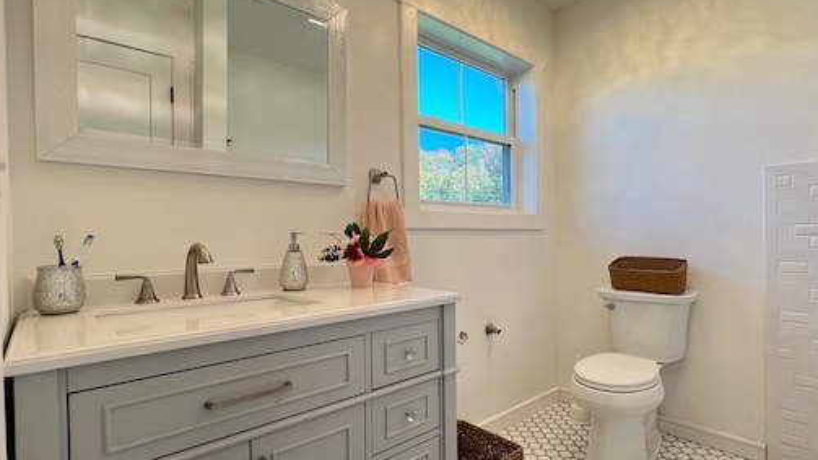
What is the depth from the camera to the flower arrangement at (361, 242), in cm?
147.6
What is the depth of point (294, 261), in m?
1.412
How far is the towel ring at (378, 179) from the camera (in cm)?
171.6
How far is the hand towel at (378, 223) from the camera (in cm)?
169.7
